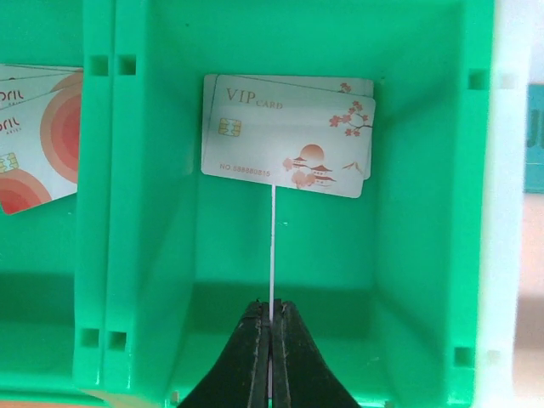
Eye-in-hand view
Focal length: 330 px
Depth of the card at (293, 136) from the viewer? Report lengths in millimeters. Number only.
177
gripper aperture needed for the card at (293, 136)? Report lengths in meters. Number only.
0.054
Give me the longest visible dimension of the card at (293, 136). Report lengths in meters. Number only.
0.085
